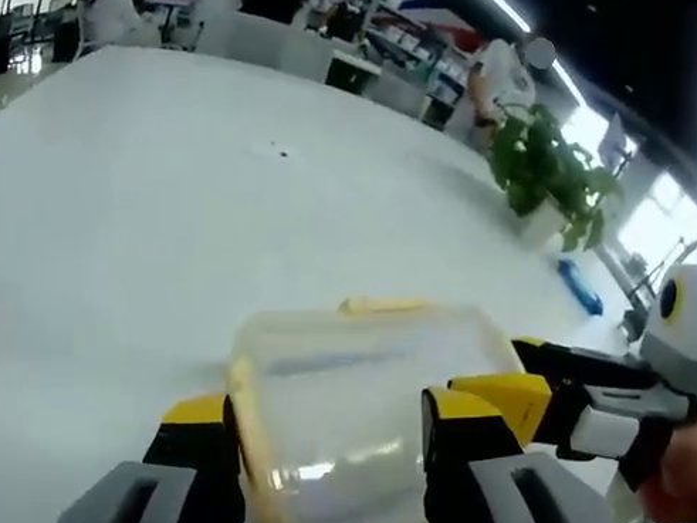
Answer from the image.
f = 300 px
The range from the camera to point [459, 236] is 17.6 in.
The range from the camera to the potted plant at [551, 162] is 19.6 in.
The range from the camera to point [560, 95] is 159.2 in.
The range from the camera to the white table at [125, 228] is 7.6 in.
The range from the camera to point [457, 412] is 3.4 in.
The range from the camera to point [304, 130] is 18.9 in.
